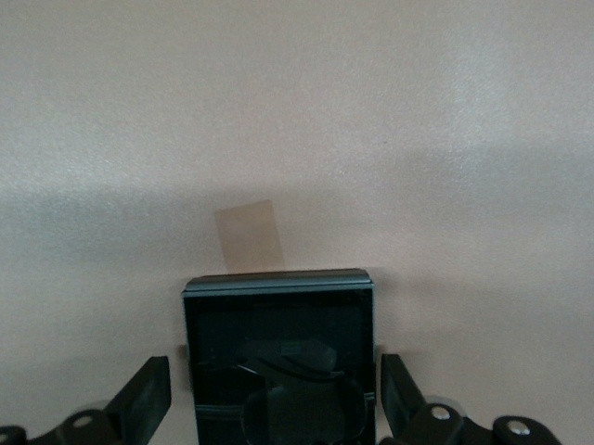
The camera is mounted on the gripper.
Vertically, in the tool's frame, how far is it from the tool tip's line to the small square black flip phone at (x=278, y=357)? Answer: up by 16 mm
